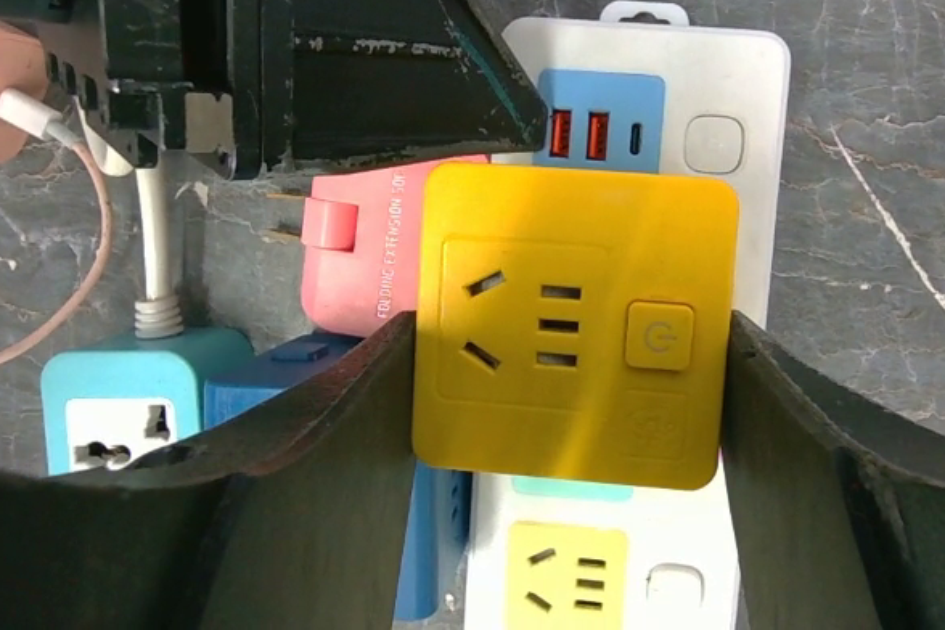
If a depth map placed the pink adapter @ x=362, y=211 at the distance where the yellow cube plug @ x=574, y=301 really is, would the mapped distance for the pink adapter @ x=362, y=211 be too low or too high? Answer: Too low
Say the white power strip @ x=720, y=68 is blown rightward. Does it drift toward the middle or the edge of the image? Answer: The edge
To shift the view from the pink adapter @ x=362, y=211 toward the yellow cube plug @ x=574, y=301, should the camera pan right or left? Answer: Right
In a swap of the white power strip @ x=720, y=68 and the pink adapter @ x=362, y=211, is the white power strip @ x=720, y=68's trip across the image toward the right or left? Answer: Left
A shout from the camera bounces off each object. Which of the yellow cube plug @ x=574, y=301 or the pink adapter @ x=362, y=211 sends its echo back slower? Answer: The pink adapter
